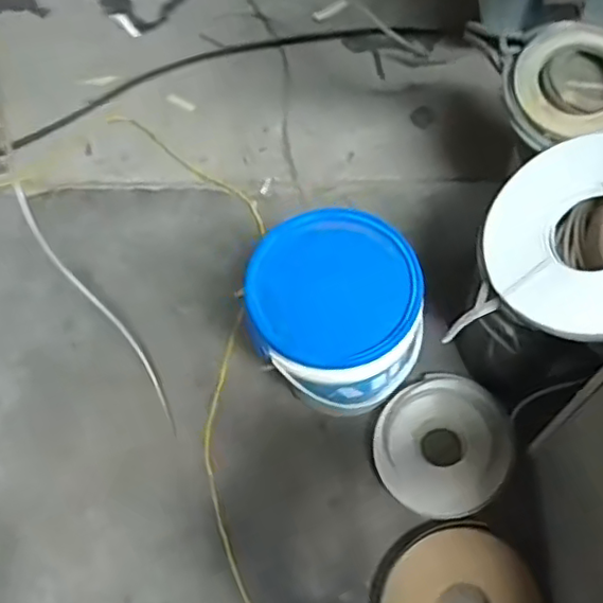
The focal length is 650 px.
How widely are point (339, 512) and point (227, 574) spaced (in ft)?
0.815

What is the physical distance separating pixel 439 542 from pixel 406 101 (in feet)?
3.660

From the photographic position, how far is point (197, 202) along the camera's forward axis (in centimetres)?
167.6

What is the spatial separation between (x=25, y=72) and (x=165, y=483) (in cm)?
114.5

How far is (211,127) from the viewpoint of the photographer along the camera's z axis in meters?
1.781

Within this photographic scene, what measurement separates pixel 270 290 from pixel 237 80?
925 mm

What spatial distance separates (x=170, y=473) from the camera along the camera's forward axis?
140.5 centimetres

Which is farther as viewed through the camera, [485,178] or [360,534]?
[485,178]

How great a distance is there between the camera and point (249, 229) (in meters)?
1.662

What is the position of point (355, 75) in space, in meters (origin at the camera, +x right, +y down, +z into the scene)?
(0.158, -0.603, 1.802)

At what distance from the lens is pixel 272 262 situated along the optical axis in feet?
3.757

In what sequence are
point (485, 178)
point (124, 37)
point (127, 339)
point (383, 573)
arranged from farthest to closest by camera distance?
point (124, 37) → point (485, 178) → point (127, 339) → point (383, 573)

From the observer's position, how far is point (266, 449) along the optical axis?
1387 mm

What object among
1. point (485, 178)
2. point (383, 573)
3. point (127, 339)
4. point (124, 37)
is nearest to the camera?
point (383, 573)

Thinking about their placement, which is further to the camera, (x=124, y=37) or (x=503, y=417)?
(x=124, y=37)

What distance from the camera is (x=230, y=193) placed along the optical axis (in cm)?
165.3

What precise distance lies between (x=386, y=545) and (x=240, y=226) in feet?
2.736

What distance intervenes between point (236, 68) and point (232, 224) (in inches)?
18.87

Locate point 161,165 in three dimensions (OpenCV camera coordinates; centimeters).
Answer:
(-33.3, -33.4, 175.5)

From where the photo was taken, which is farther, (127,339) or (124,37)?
(124,37)

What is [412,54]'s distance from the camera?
1.712 m

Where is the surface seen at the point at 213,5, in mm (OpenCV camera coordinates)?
(-221, -803, 1920)

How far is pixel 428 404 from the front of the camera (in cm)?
135.2
